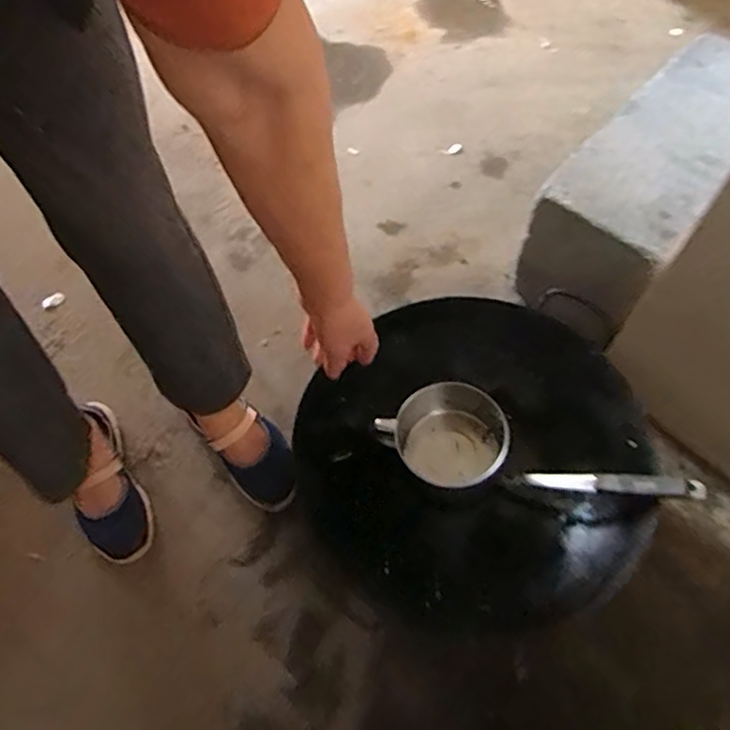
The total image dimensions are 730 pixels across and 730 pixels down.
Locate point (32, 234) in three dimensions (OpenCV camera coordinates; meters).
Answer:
(-0.586, -0.231, 1.077)

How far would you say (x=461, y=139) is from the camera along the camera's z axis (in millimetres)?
1263

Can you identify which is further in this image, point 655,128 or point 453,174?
point 453,174

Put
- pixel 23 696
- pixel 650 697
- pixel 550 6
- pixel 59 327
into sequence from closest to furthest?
1. pixel 650 697
2. pixel 23 696
3. pixel 59 327
4. pixel 550 6

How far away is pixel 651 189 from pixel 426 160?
50.6 cm

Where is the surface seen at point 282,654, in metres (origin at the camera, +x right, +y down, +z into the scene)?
(-0.108, 0.382, 0.807)

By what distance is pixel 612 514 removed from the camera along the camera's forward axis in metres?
0.775

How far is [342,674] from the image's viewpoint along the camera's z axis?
0.798 m

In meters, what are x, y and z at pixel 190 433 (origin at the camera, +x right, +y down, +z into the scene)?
(-0.274, 0.108, 0.956)

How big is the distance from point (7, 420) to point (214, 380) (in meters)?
0.223

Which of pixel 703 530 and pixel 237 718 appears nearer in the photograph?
pixel 237 718

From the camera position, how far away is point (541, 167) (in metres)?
1.229

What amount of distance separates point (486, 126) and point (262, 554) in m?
0.959

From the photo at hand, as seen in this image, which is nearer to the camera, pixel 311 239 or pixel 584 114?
pixel 311 239

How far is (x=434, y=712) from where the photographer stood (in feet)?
2.532

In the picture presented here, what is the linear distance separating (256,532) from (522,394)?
1.419ft

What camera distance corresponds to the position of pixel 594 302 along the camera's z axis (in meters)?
0.823

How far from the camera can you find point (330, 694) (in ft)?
2.576

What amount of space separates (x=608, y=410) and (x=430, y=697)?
44.5 centimetres

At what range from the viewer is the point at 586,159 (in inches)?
34.61

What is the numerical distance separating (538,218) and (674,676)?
2.053ft

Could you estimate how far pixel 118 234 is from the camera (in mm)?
524

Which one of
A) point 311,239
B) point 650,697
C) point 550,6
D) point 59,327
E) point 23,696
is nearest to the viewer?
point 311,239
